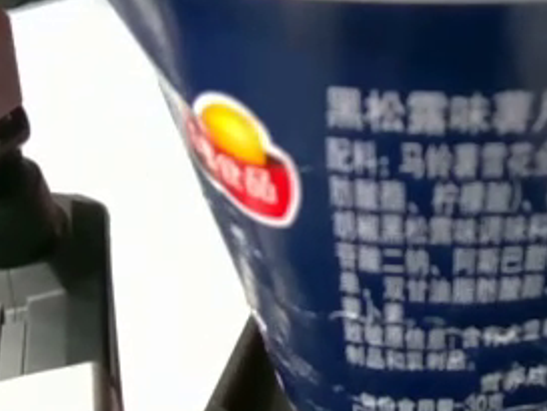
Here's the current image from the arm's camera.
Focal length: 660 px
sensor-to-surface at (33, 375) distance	50 cm
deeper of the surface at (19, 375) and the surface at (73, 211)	the surface at (73, 211)
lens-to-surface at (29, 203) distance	56 cm
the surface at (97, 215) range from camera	63 cm
